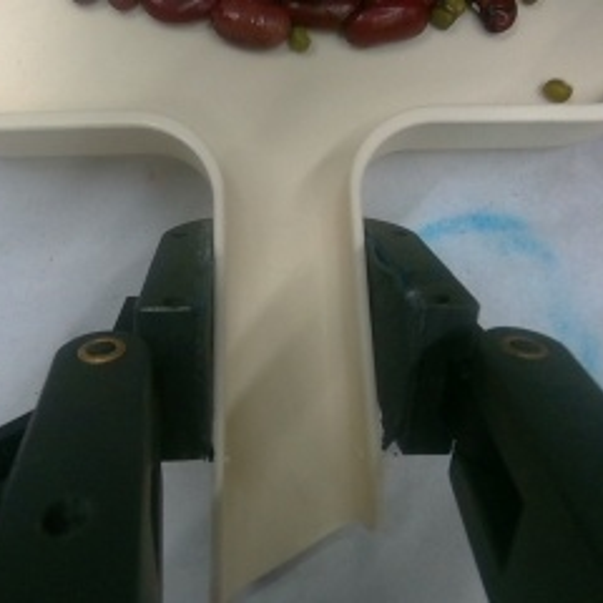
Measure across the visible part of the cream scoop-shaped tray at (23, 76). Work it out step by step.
Real size ≈ 9.6 cm
Edge pixels: (276, 51), (276, 564)
Apparent size = 564 − 51 = 513 px
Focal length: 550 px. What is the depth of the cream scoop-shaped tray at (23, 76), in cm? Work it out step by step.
Distance = focal length × real size / apparent size = 550 × 9.6 / 513 = 10.3 cm
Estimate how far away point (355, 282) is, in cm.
9.4
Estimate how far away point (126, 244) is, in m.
0.12
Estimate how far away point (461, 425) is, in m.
0.07
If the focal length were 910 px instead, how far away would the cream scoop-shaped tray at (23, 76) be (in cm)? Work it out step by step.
Distance = focal length × real size / apparent size = 910 × 9.6 / 513 = 17.0 cm
